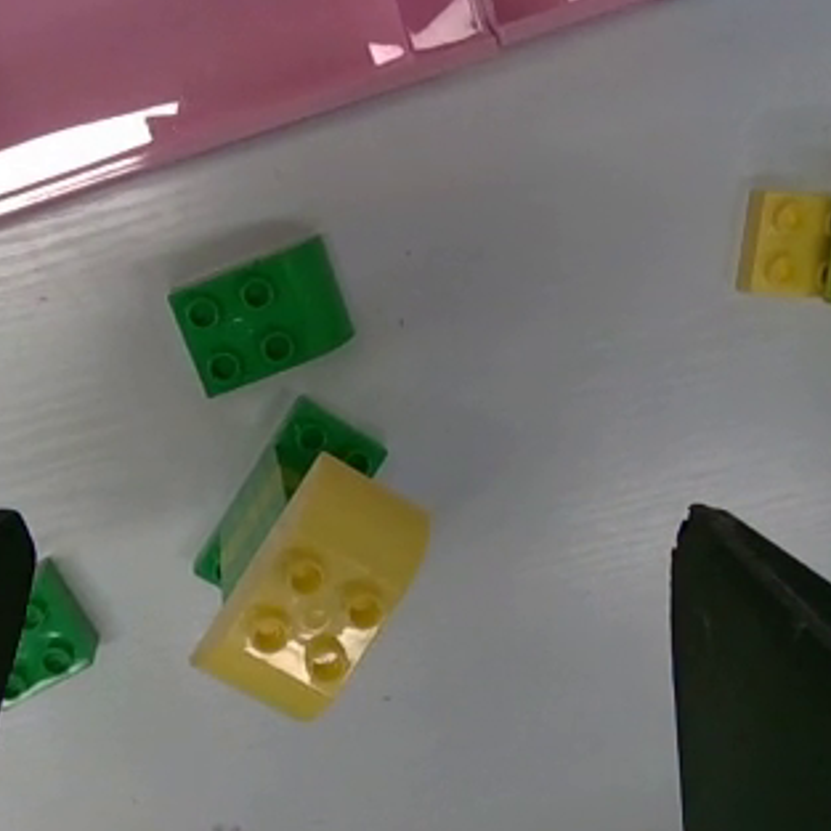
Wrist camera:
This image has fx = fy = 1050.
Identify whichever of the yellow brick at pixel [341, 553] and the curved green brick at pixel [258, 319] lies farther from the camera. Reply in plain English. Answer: Comparing the curved green brick at pixel [258, 319] and the yellow brick at pixel [341, 553], the more distant object is the curved green brick.
